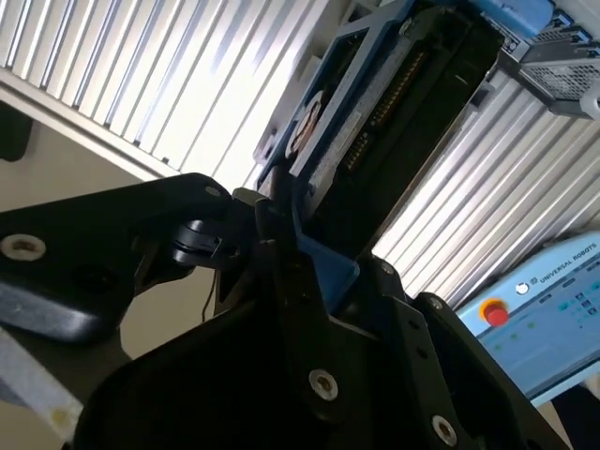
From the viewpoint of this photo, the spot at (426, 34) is 4.4 in away.
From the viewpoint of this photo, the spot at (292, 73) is 17.0 in away.
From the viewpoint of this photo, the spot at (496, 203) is 19.2 in away.
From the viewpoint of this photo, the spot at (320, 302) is 3.4 in away.
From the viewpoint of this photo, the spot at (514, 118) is 17.6 in away.
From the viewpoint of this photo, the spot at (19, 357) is 2.4 in away.
